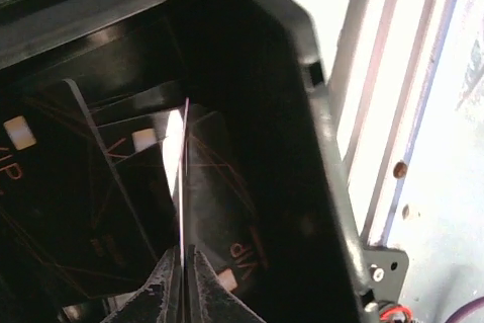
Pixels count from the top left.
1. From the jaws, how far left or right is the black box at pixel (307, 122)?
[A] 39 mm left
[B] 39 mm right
B
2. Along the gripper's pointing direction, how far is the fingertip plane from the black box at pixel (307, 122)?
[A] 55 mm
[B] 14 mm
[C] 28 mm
C
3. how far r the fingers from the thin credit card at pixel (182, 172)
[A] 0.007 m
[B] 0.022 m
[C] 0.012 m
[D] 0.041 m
D
